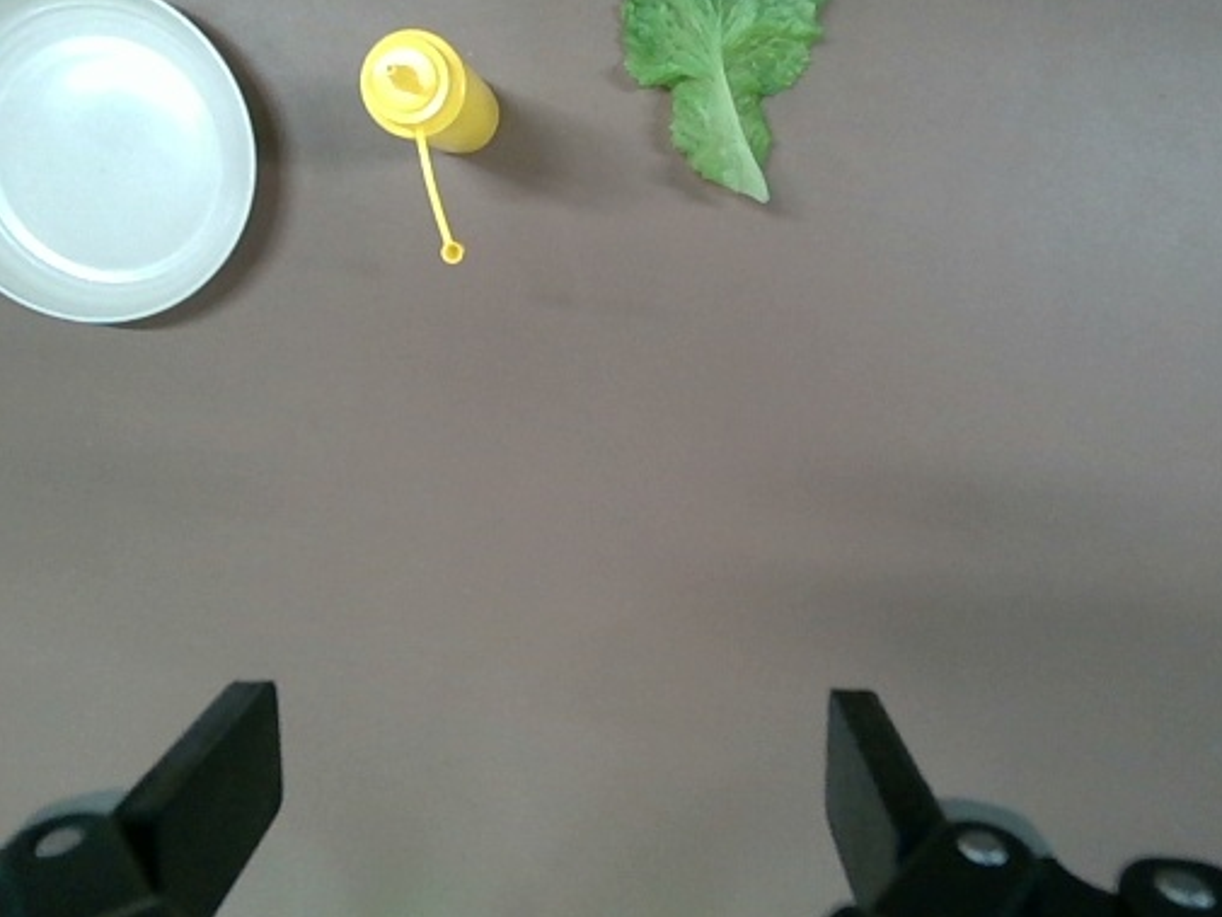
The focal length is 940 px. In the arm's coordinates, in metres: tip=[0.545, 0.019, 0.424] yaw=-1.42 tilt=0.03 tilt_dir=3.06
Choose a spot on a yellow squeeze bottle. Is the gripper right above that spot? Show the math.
Yellow squeeze bottle: at (427, 90)
Spot straight below the gripper: (604, 365)
Gap right in the image ≈ -0.073 m
Gap up in the image ≈ 0.146 m
Image right, in the arm's axes = (cos(yaw), sin(yaw)) = (cos(-1.42), sin(-1.42)) = (0.150, -0.989)
Image up, in the arm's axes = (-sin(yaw), cos(yaw)) = (0.989, 0.150)
Move = gap right * image right + gap up * image up = -0.073 * (0.150, -0.989) + 0.146 * (0.989, 0.150) = (0.133, 0.094) m
Target = tip + move = (0.545, 0.019) + (0.133, 0.094) = (0.678, 0.113) m
Length of the move = sqrt(0.133^2 + 0.094^2) = 0.163 m
Lined up (within 0.02 m)? 0.163 >= 0.02, so no
